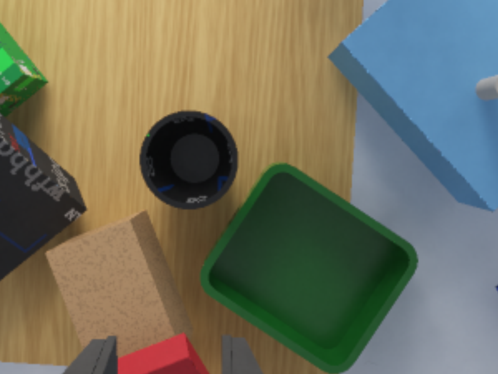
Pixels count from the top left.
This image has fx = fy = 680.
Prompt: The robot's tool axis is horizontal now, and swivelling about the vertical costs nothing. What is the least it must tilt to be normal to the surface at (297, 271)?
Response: 90 degrees.

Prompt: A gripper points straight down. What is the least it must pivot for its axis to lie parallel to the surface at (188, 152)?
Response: 90 degrees.

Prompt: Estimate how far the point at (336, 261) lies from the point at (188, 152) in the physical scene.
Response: 5 in.

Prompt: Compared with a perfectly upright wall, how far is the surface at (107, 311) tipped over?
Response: 90 degrees.

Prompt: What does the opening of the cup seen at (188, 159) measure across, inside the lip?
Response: 2 in.

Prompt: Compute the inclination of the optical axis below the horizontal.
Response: 86 degrees.

